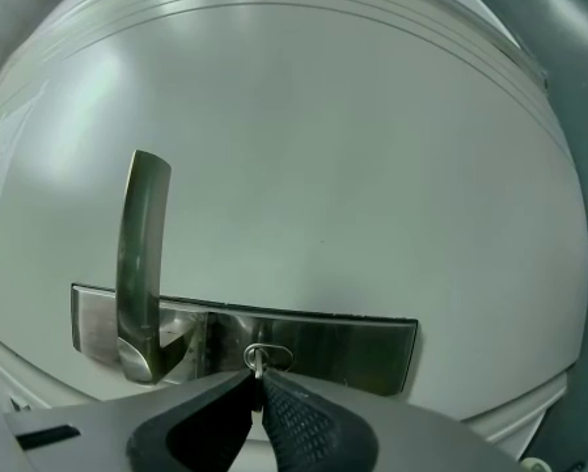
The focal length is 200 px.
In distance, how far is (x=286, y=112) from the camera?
7.04 inches

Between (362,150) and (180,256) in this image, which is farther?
(362,150)

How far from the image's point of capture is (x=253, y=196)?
0.515 ft

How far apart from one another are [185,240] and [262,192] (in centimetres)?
7.3

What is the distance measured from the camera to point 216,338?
12.5 centimetres

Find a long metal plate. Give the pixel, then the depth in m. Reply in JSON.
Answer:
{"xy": [355, 345], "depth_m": 0.138}

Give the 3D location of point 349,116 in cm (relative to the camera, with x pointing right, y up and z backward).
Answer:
(5.6, 11.8, -18.8)

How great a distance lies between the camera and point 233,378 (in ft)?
0.271

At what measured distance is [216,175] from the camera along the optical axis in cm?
15.7

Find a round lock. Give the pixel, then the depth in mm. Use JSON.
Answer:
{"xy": [266, 357], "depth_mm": 127}

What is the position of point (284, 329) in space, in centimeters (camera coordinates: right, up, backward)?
(-0.5, -6.7, -13.3)

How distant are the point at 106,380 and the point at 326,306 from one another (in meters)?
0.226

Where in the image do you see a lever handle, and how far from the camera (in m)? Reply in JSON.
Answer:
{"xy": [143, 261], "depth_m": 0.082}

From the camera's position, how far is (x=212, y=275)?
14.1cm

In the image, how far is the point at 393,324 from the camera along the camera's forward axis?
14.7cm

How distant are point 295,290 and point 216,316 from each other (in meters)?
0.062

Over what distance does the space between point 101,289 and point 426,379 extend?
0.322m

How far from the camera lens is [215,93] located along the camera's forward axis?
0.580 feet

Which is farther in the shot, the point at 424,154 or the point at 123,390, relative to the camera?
the point at 424,154
